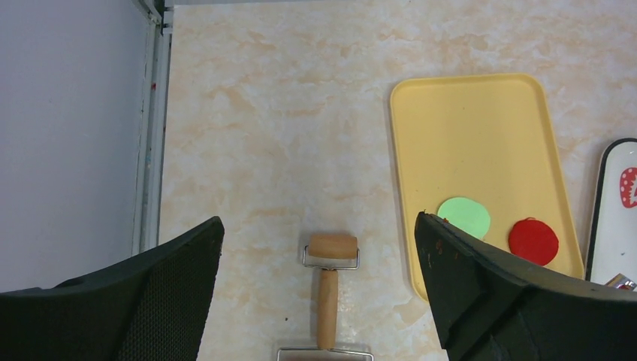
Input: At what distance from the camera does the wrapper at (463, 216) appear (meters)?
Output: 0.424
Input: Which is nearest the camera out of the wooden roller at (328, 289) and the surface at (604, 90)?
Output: wooden roller at (328, 289)
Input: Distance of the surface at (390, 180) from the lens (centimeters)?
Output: 44.3
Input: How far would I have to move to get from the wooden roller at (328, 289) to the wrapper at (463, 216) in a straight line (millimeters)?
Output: 198
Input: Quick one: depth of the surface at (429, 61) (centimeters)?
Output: 47.8
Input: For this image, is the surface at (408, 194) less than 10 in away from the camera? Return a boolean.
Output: False
